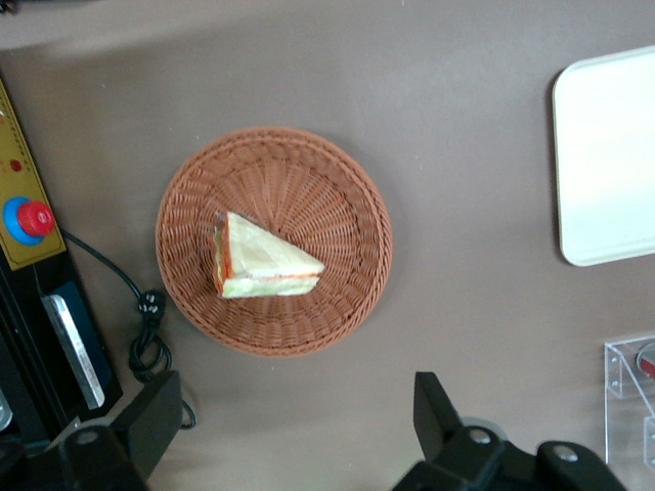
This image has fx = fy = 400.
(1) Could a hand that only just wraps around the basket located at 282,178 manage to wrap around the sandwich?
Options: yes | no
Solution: yes
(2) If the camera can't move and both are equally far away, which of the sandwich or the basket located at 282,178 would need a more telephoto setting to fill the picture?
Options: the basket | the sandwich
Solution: the sandwich
